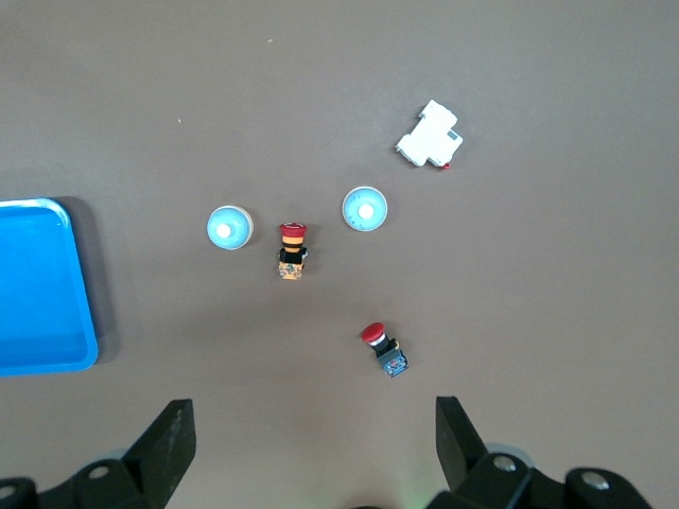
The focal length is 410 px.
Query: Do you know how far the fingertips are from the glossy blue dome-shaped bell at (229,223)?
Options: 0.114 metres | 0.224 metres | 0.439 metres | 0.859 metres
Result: 0.439 metres
